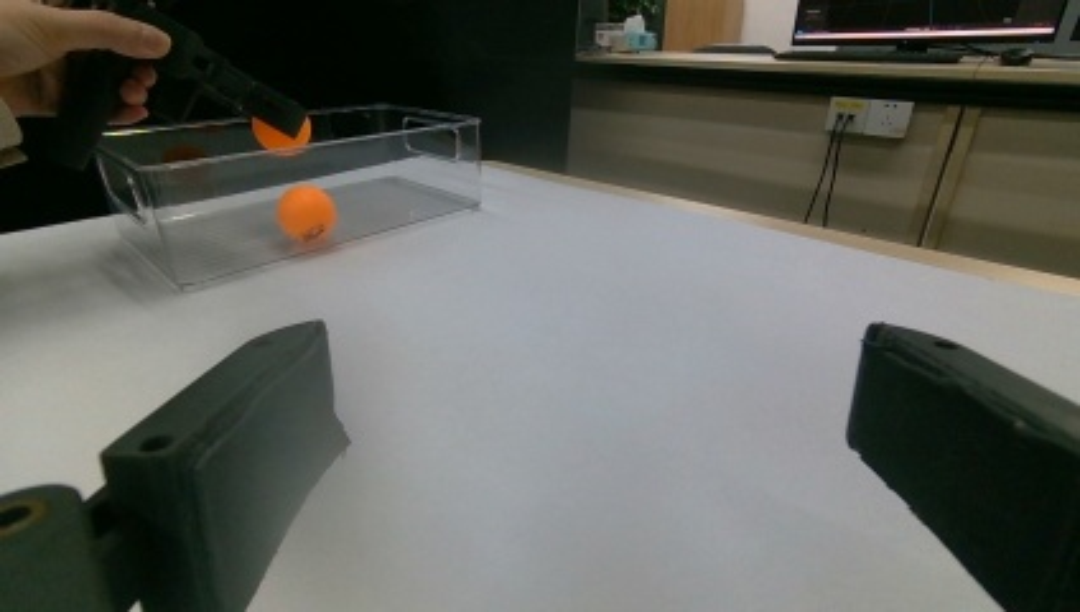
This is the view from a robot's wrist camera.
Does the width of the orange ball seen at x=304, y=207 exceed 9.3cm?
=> No.
